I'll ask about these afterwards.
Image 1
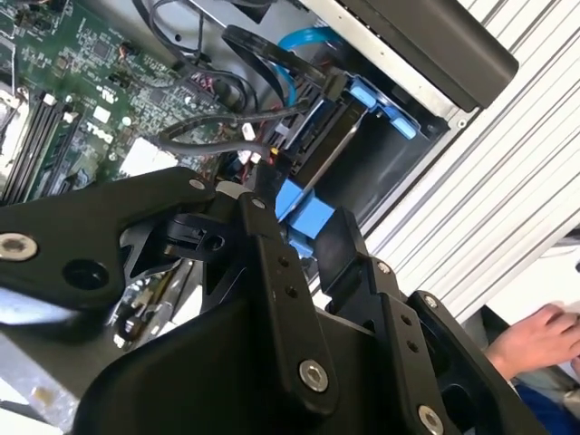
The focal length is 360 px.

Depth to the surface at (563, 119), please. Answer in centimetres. 36.5 cm
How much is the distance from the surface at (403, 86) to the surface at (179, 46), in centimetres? 22.4 cm
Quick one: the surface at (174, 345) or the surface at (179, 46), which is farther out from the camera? the surface at (179, 46)
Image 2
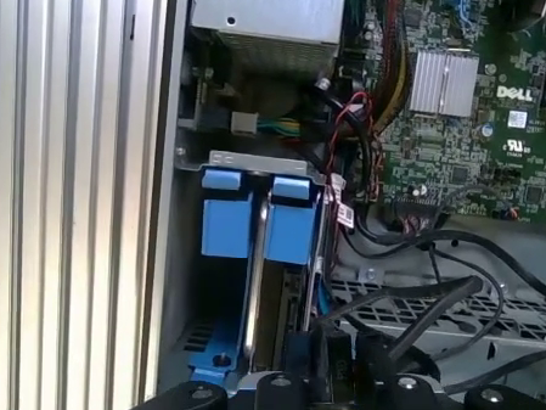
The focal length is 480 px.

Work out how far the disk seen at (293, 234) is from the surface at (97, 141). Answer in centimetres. 22.0 cm
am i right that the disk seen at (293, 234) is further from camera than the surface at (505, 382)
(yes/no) no
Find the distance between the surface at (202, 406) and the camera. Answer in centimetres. 10.0 cm
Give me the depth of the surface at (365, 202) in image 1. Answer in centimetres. 25.2 cm
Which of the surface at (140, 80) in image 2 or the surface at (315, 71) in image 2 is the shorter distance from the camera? the surface at (315, 71) in image 2
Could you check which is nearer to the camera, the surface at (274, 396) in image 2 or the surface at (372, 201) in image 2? the surface at (274, 396) in image 2
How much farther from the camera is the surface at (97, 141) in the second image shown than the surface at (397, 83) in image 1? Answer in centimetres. 17.9 cm
